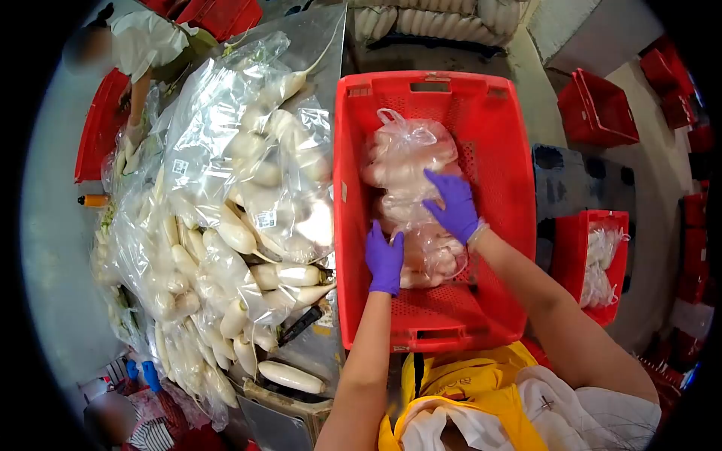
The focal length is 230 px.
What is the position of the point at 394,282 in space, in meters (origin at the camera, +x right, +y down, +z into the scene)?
(0.042, 0.115, 0.454)

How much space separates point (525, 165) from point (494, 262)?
23.5cm

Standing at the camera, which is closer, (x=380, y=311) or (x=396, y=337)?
(x=380, y=311)

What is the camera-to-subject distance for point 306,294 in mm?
457

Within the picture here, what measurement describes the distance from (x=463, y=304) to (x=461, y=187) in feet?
1.093

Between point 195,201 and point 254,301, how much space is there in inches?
12.30

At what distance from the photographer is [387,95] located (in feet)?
1.726

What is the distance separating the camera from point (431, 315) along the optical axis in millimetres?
535

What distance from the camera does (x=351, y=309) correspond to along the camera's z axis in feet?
1.629

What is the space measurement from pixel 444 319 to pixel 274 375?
1.580 feet

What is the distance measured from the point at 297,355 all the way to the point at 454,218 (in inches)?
20.86

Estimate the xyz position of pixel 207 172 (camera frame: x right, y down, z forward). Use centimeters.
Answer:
(-38.3, -12.2, 42.3)

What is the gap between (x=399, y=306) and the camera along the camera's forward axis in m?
0.593

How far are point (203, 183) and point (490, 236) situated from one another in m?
0.629

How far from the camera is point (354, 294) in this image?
0.519m

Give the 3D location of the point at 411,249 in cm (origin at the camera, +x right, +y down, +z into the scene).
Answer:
(10.4, 6.5, 62.7)

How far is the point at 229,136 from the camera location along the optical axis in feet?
1.352

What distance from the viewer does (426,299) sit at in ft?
2.073

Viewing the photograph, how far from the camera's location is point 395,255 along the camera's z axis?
0.486 meters
